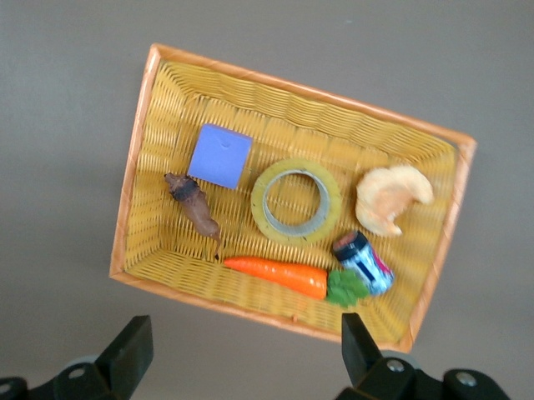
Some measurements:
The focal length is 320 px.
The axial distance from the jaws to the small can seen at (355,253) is 24.4cm.
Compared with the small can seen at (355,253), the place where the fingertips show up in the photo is lower.
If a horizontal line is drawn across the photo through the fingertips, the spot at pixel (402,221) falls above it.
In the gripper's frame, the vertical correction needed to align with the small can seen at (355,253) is 3.6cm down.
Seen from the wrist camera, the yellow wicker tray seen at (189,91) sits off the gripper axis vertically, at 17.1cm up.
